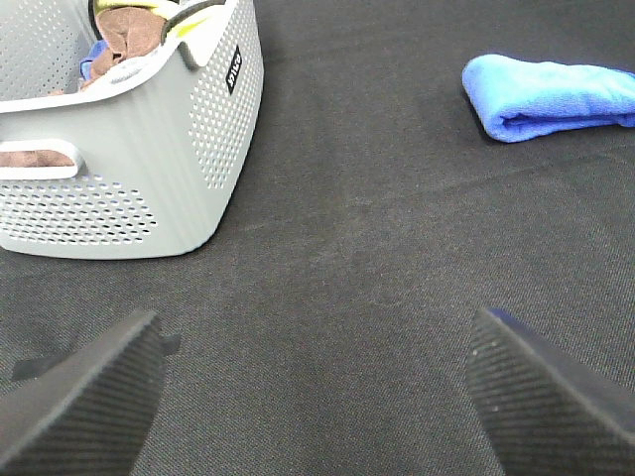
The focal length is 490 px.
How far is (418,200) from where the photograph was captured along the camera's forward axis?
477 millimetres

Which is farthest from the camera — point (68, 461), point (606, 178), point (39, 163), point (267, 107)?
point (267, 107)

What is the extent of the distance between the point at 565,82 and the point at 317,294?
0.321 metres

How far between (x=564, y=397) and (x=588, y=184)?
44.9 centimetres

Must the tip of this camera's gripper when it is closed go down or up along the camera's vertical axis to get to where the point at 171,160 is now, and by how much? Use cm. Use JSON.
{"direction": "up", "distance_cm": 7.6}

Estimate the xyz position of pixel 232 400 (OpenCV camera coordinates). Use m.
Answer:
(-0.062, 0.137, 0.367)

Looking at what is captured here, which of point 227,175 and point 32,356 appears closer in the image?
point 32,356

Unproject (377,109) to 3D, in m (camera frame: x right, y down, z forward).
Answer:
(0.072, -0.125, 0.573)

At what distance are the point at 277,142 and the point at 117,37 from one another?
0.774 feet

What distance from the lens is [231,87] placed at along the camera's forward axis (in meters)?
0.472

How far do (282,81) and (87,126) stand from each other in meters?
0.331

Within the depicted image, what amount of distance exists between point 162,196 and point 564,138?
404mm

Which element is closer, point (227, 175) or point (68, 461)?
point (68, 461)

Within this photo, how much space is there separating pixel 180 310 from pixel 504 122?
0.366 meters

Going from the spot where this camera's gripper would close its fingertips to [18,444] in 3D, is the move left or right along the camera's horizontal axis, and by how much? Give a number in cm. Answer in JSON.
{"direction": "left", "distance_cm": 3.9}

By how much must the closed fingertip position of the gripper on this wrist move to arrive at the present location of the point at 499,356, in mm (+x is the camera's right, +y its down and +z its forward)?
(39, -2, -16)

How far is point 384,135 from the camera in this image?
543 mm

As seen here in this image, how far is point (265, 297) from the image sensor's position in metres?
0.422

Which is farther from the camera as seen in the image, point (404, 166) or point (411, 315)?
point (404, 166)

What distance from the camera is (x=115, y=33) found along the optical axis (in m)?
0.593

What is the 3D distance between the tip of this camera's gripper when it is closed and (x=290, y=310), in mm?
295

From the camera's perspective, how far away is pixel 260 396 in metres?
0.367

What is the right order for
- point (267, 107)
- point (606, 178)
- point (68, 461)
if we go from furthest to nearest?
1. point (267, 107)
2. point (606, 178)
3. point (68, 461)

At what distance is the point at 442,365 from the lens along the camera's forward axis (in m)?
0.369

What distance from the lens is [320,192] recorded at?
49.6cm

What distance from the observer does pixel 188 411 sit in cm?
36.5

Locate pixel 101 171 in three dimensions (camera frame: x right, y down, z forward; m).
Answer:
(-0.161, -0.034, 0.371)
